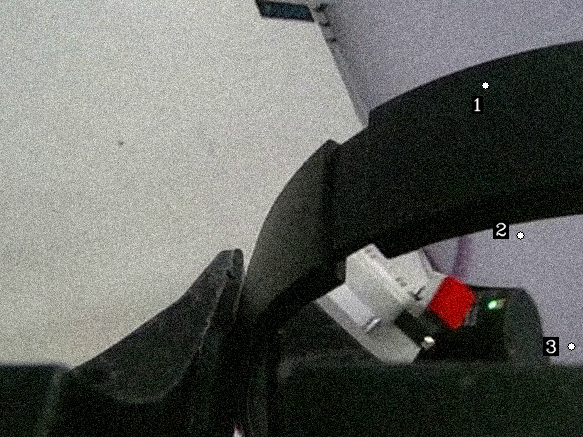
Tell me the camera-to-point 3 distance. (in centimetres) 79.5
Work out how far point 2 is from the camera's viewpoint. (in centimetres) 81.7
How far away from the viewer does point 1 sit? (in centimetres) 7.4
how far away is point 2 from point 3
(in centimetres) 15.6
